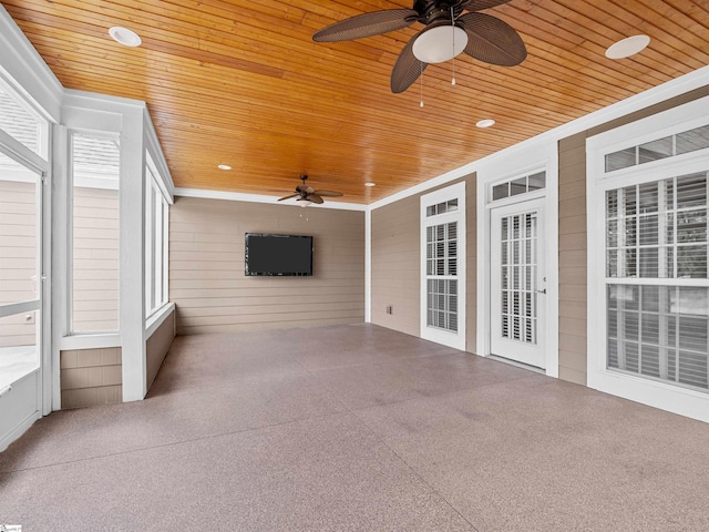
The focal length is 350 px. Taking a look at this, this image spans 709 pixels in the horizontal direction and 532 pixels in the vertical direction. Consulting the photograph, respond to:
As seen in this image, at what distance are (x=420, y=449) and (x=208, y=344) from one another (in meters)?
4.31

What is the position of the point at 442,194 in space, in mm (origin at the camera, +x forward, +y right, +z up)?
(5727, 1425, 1156)

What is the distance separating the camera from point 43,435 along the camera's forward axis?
2.53m

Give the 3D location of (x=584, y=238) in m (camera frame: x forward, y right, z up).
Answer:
(3.61, 2.34, 0.28)

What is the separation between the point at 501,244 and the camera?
15.5 ft

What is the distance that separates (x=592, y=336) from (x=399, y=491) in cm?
271

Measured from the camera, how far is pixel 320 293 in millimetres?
7555

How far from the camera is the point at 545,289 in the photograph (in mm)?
4059

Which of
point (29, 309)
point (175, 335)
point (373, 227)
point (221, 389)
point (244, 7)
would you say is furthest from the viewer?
point (373, 227)

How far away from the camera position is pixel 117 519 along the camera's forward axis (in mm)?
1689

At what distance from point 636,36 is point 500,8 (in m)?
1.04

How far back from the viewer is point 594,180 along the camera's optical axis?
351 centimetres

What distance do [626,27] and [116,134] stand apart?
3.99 meters

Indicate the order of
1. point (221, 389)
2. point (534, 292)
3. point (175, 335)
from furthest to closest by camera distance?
1. point (175, 335)
2. point (534, 292)
3. point (221, 389)

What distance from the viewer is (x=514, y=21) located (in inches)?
86.6

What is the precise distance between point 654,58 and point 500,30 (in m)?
1.75

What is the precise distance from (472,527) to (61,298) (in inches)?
133

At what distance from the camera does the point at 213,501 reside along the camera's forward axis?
182 cm

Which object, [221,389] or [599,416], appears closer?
[599,416]

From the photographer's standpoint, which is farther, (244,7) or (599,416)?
(599,416)

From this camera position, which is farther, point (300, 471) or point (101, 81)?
point (101, 81)

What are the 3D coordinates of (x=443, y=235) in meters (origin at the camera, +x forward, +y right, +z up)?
(5.78, 1.46, 0.50)

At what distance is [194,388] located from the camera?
354cm
